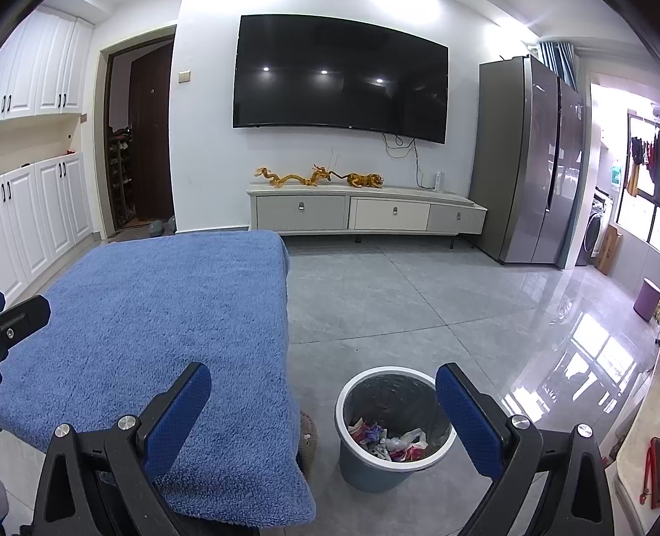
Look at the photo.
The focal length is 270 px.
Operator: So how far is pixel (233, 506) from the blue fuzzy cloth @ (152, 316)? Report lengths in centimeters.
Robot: 30.7
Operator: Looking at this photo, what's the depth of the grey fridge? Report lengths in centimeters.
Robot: 143.2
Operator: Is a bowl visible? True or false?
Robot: False
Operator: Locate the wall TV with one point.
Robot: (340, 76)
